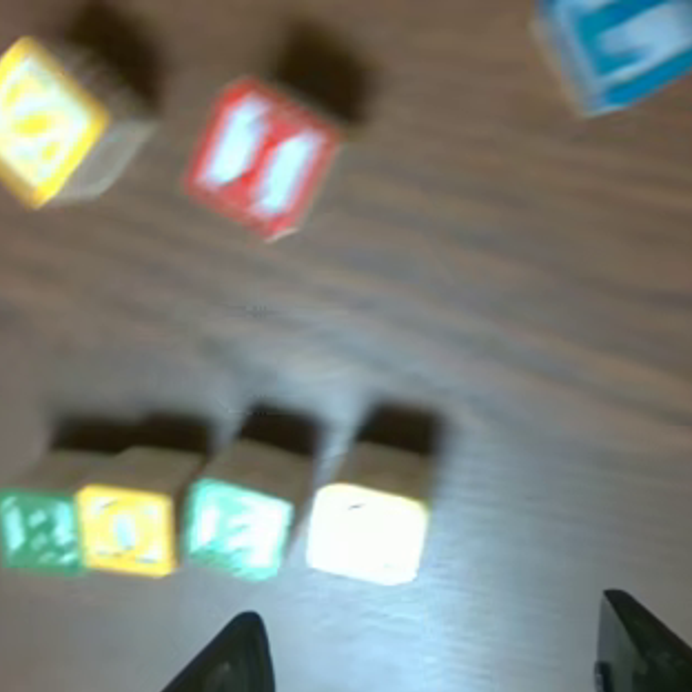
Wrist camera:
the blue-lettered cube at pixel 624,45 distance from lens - 6.4 inches.
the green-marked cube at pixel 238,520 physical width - 1.2 inches.
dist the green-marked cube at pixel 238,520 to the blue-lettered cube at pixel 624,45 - 6.5 inches.
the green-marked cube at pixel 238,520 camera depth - 8.7 inches.
